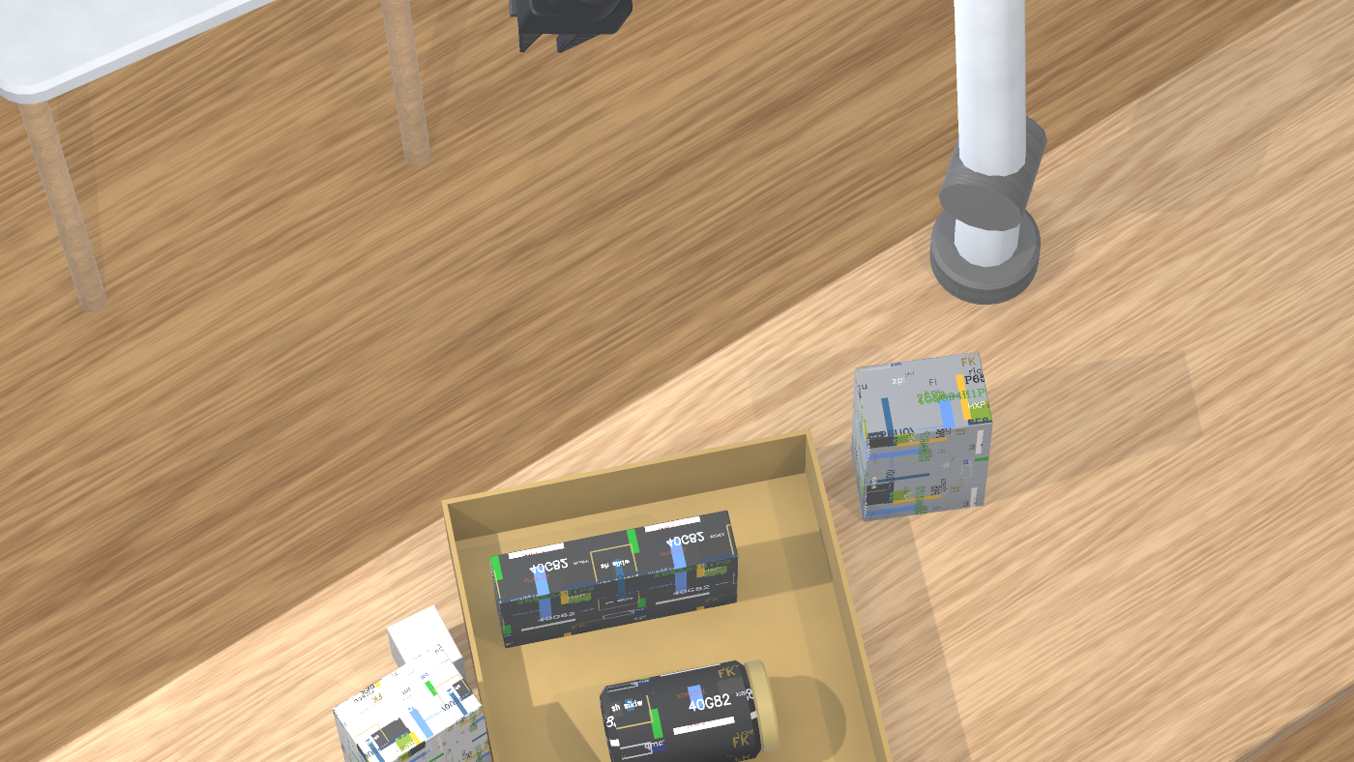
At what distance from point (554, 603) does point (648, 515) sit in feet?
0.51

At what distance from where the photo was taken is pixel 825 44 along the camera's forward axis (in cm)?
453.0

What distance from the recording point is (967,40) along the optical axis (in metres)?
3.15

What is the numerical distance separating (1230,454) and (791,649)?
0.40m

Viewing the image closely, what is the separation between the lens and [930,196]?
4443 millimetres

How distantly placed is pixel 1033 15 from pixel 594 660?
1438mm

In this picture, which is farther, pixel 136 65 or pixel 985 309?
pixel 136 65

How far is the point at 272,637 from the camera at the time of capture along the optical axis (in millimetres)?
3344

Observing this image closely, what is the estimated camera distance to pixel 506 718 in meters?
3.31

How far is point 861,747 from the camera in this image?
10.792 feet

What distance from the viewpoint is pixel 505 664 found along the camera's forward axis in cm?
332.6

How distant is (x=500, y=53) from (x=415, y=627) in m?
1.36

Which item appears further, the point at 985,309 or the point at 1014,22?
the point at 985,309

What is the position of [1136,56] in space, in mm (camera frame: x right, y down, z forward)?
(498, -351, 4516)

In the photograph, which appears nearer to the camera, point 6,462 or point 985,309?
point 985,309

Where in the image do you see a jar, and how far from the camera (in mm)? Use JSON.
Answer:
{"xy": [691, 716], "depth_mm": 3222}

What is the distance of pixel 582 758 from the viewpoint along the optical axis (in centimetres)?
328.9

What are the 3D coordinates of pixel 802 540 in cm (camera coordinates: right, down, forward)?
(10.1, 12.9, 337.1)
